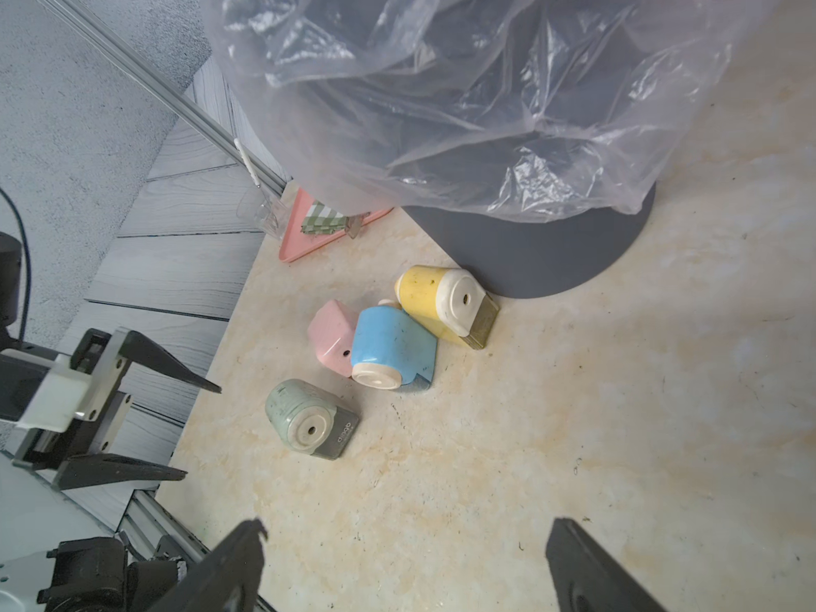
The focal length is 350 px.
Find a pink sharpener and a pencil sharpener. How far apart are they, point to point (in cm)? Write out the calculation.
Pink sharpener: pixel (334, 324), depth ≈ 37.3 cm
Pencil sharpener: pixel (313, 422), depth ≈ 35.5 cm
Offset across the image ≈ 9.6 cm
Depth offset = 37.3 - 35.5 = 1.8 cm
Total distance = √(offset across the image² + depth offset²) = √(9.6² + 1.8²) = 9.8 cm
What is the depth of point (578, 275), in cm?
28.8
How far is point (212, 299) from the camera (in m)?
0.778
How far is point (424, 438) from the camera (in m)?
0.343
